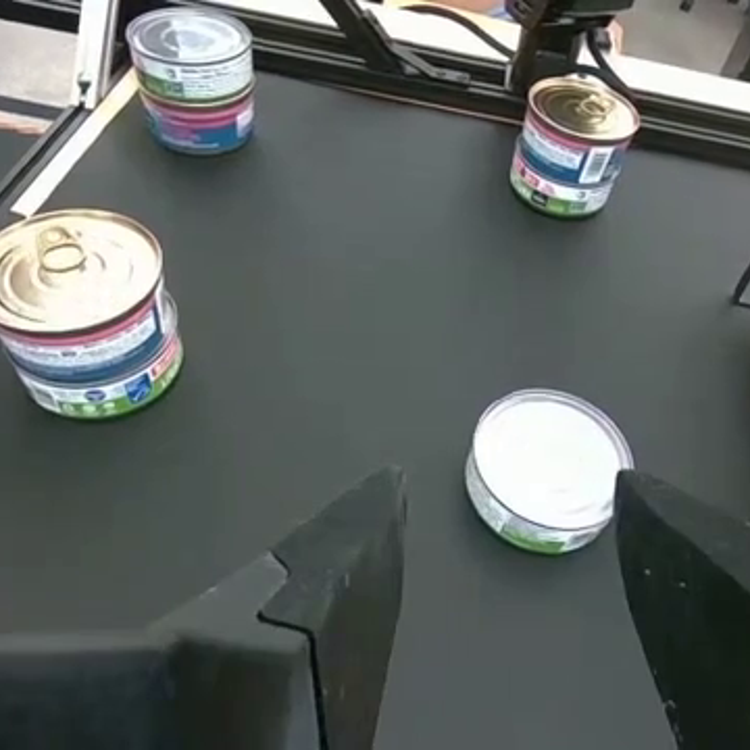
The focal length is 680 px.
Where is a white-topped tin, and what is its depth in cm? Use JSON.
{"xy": [551, 469], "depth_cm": 35.0}
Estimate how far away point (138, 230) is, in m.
0.347
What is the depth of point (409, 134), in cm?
57.8
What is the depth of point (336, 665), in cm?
6.8
